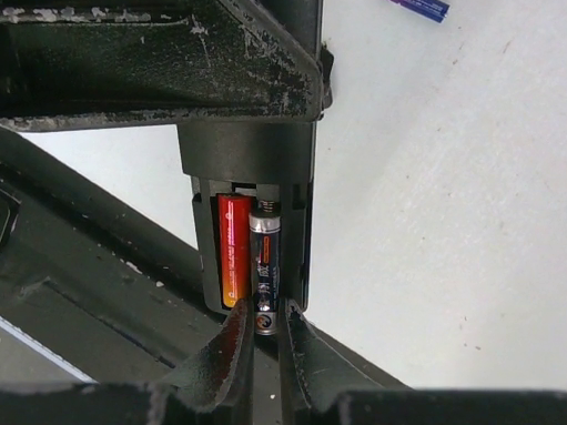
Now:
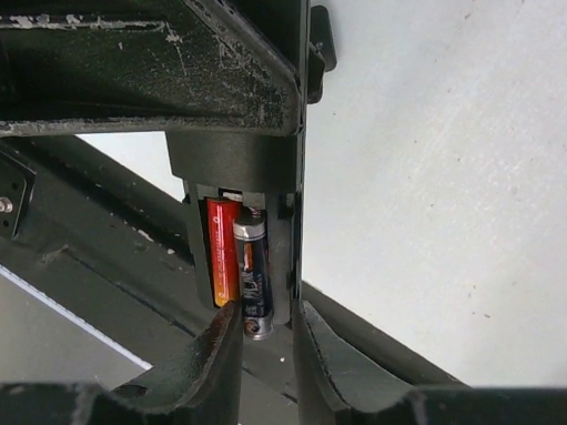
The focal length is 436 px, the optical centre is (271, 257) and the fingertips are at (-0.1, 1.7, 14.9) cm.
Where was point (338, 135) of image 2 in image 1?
[332, 170]
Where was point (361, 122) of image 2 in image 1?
[355, 158]
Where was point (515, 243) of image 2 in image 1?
[503, 275]
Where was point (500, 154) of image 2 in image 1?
[488, 190]
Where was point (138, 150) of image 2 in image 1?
[129, 179]
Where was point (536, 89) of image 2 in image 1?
[518, 130]
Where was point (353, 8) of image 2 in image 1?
[349, 52]
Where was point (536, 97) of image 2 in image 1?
[519, 137]
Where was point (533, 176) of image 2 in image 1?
[518, 211]
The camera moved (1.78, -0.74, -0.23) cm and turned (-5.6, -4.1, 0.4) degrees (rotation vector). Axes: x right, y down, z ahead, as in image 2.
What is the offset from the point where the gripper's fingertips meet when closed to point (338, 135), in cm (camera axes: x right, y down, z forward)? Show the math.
Match in image 1: (332, 170)
Lens distortion: small
With the camera's turn undone = (332, 170) rotated by (5.6, 4.1, -0.4) degrees = (365, 123)
Parallax in x = 365 − 338 = 27 px
Pixels from centre = 365 − 271 = 94 px
Depth = (focal length × move right − pixels from centre × move ahead) ÷ parallax = (436 × 1.78 − 94 × (-0.23)) ÷ 27 = (776.08 − (-21.62)) ÷ 27 = 797.7 ÷ 27 = 29.5 cm
Right of the camera = (x − centre x) × depth ÷ focal length = (338 − 271) × 29.5 ÷ 436 = 4.5 cm
Down from the camera = (y − centre y) × depth ÷ focal length = (135 − 257) × 29.5 ÷ 436 = -8.3 cm
Offset = (right, down, depth) − fingertips = (4.5, -8.3, 29.5) − (-0.1, 1.7, 14.9) = (4.6, -10.0, 14.6) cm
Between the fingers? no
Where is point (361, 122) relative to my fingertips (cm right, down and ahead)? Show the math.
Match in image 1: (355, 158)
Lens distortion: small
With the camera's turn undone = (355, 158) rotated by (5.6, 4.1, -0.4) degrees = (390, 109)
Parallax in x = 390 − 361 = 29 px
Pixels from centre = 390 − 271 = 119 px
Depth = (focal length × move right − pixels from centre × move ahead) ÷ parallax = (436 × 1.78 − 119 × (-0.23)) ÷ 29 = (776.08 − (-27.37)) ÷ 29 = 803.45 ÷ 29 = 27.7 cm
Right of the camera = (x − centre x) × depth ÷ focal length = (361 − 271) × 27.7 ÷ 436 = 5.7 cm
Down from the camera = (y − centre y) × depth ÷ focal length = (122 − 257) × 27.7 ÷ 436 = -8.6 cm
Offset = (right, down, depth) − fingertips = (5.7, -8.6, 27.7) − (-0.1, 1.7, 14.9) = (5.8, -10.3, 12.8) cm
Between the fingers? no
